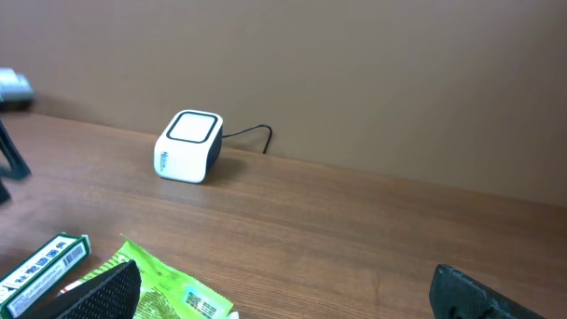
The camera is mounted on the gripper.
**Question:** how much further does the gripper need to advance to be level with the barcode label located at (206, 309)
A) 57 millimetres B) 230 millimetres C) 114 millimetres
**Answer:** C

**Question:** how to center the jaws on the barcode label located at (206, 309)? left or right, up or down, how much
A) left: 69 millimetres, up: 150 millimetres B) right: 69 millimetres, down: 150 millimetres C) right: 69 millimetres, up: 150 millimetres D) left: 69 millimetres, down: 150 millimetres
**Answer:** D

